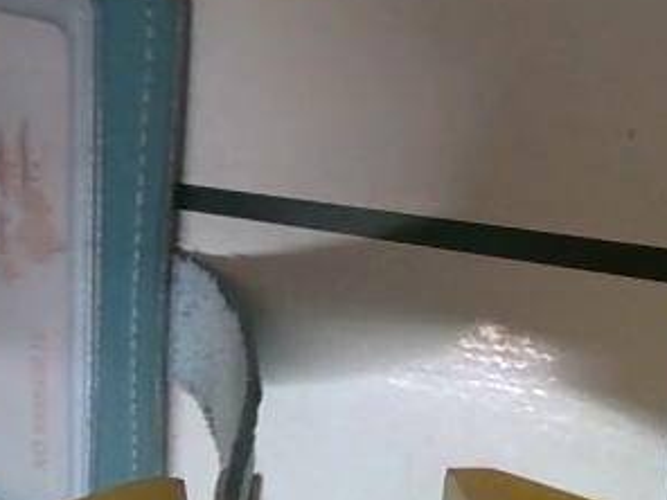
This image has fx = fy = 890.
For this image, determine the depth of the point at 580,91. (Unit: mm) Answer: 96 millimetres
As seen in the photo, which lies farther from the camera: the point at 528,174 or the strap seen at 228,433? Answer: the strap seen at 228,433
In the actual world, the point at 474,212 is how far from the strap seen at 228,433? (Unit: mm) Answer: 51 millimetres
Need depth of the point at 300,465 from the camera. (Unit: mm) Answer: 133 millimetres
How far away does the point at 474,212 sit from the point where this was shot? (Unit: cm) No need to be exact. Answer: 11 centimetres
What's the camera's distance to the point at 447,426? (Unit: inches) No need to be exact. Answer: 5 inches
